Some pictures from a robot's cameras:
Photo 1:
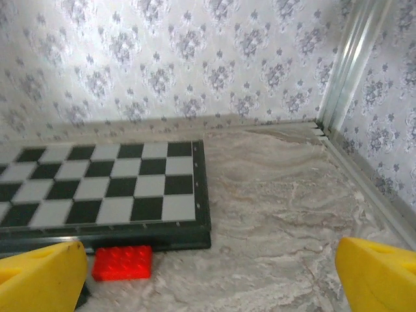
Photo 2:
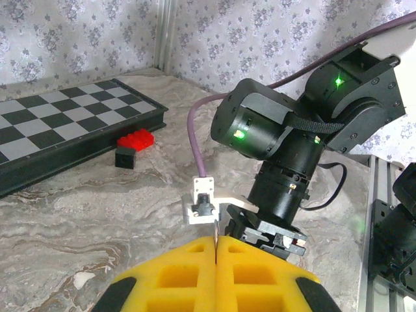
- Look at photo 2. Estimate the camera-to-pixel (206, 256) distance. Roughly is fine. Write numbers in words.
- three inches
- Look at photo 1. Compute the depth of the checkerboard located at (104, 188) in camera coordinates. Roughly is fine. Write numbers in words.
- fourteen inches
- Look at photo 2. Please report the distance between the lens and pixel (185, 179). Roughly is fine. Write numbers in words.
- eighteen inches
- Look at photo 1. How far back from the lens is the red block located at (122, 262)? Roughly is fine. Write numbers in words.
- eleven inches
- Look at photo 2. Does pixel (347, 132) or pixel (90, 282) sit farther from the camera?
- pixel (90, 282)
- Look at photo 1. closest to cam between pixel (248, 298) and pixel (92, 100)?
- pixel (248, 298)
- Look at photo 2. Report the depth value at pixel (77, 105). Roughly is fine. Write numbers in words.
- nineteen inches
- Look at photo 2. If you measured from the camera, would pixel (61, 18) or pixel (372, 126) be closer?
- pixel (372, 126)
